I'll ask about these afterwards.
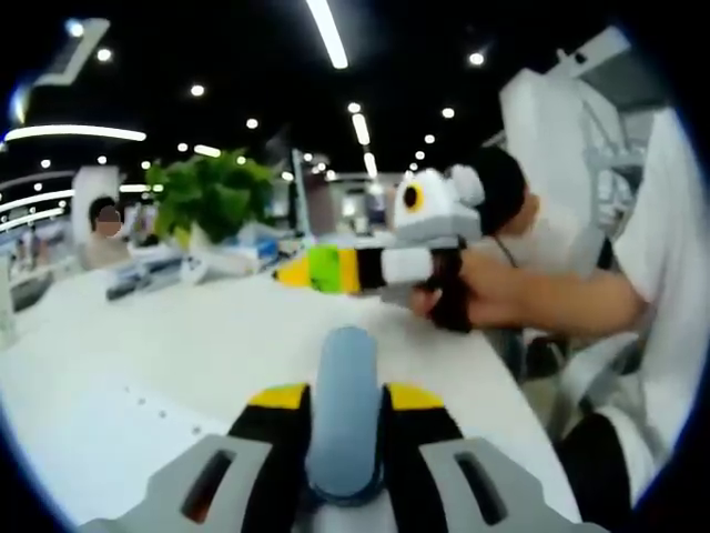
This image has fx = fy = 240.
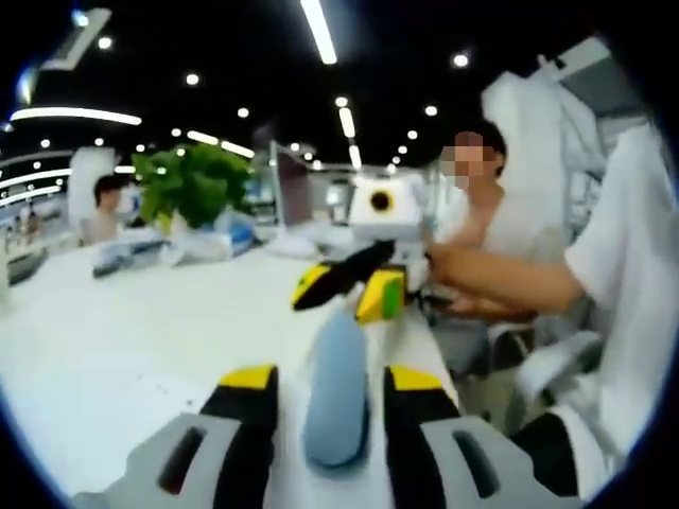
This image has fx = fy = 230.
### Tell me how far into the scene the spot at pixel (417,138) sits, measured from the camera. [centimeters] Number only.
436.7

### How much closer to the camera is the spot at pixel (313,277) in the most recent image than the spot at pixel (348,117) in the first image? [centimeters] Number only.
336.8

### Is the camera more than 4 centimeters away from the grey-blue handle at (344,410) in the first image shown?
Yes

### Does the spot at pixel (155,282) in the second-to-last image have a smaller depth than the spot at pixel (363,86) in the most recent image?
Yes

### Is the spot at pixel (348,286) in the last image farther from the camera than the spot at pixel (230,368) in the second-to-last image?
Yes

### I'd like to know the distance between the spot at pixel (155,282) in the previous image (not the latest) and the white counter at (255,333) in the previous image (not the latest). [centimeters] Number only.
32.9

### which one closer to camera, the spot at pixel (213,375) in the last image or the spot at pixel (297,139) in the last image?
spot at pixel (213,375) in the last image

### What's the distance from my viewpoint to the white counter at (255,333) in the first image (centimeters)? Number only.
20.4

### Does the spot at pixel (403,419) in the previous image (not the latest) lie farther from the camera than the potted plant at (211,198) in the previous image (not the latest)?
No

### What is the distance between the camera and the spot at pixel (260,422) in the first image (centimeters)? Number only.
7.0

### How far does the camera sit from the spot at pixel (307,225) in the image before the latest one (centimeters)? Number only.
52.3

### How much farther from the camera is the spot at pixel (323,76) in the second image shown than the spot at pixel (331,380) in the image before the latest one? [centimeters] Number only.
240.3

